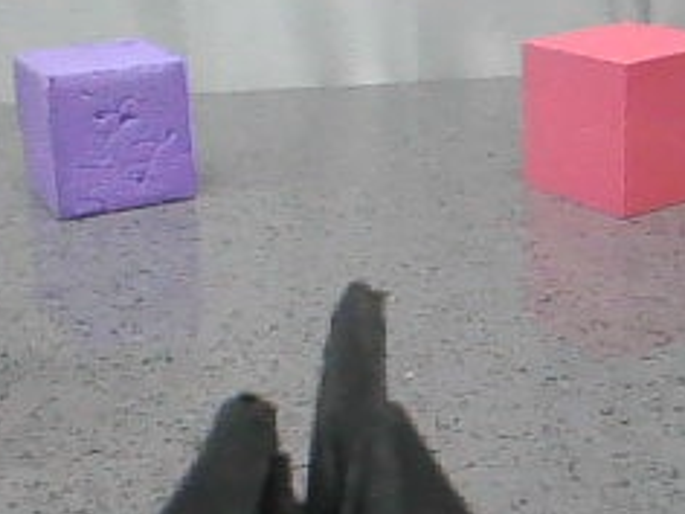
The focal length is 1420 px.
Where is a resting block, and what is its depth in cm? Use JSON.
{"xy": [103, 108], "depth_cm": 57.4}
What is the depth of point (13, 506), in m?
0.356
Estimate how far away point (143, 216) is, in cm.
57.9
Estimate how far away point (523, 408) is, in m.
0.394
